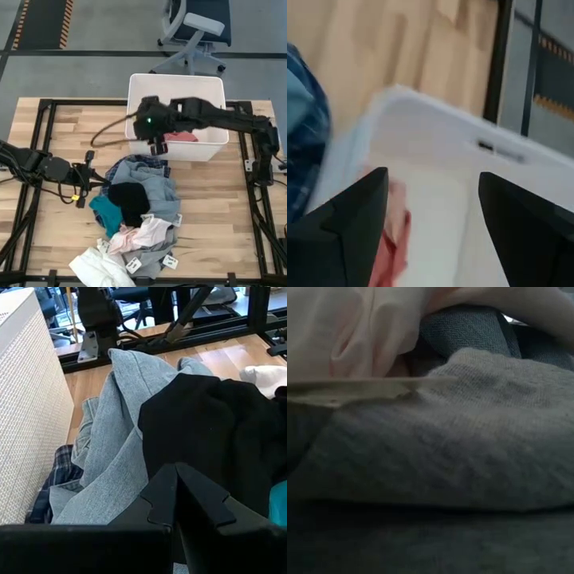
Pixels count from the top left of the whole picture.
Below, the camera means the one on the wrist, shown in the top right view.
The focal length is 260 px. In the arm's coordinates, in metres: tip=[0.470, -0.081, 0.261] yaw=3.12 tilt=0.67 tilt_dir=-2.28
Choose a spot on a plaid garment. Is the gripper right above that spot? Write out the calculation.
Plaid garment: at (304, 151)
Where the gripper would land: (326, 183)
Error right in the picture ≈ -0.035 m
Error up in the picture ≈ 0.033 m
Picture right, in the arm's axes = (cos(yaw), sin(yaw)) = (cos(3.12), sin(3.12)) = (-1.000, 0.022)
Picture up, in the arm's axes = (-sin(yaw), cos(yaw)) = (-0.022, -1.000)
Move = error right × picture right + error up × picture up = -0.035 × (-1.000, 0.022) + 0.033 × (-0.022, -1.000) = (0.034, -0.034) m
New position = tip + move = (0.470, -0.081) + (0.034, -0.034) = (0.504, -0.115) m
Length of the move = √(0.034² + (-0.034)²) = 0.048 m
Lined up (within 0.02 m)? 0.048 ≥ 0.02, so no
